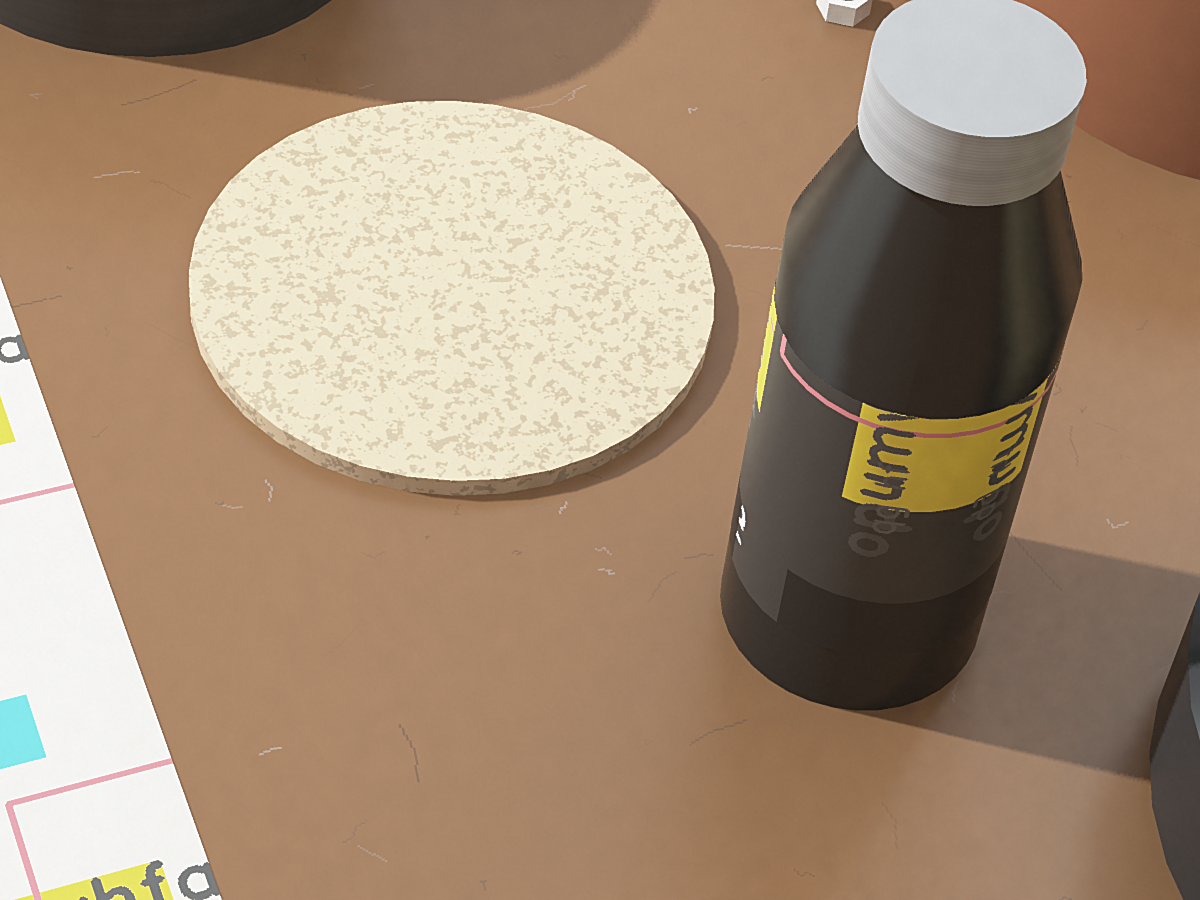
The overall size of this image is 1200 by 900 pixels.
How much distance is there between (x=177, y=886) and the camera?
0.455m

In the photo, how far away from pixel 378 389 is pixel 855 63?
0.134 m

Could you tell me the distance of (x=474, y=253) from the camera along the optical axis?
544 mm

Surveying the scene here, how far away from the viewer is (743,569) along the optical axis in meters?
0.482

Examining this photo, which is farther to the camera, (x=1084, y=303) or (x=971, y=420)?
(x=1084, y=303)

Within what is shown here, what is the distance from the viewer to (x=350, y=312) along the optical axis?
0.532 meters

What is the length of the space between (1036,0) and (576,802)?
20.1 centimetres

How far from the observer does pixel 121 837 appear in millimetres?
460

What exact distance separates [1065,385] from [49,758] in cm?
19.6

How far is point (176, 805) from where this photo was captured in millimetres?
465

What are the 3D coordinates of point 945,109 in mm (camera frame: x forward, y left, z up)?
(403, -47, 46)

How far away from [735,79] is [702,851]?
0.596 feet

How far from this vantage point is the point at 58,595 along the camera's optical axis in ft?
1.606

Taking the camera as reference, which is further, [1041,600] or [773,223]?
[773,223]

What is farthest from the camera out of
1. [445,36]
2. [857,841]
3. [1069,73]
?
[445,36]

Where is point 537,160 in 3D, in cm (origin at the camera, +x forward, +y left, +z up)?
(56.1, 1.2, 5.5)

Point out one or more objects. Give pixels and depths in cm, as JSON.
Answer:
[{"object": "bottle", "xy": [908, 360], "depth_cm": 42.5}]

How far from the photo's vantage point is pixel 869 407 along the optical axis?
0.434 metres
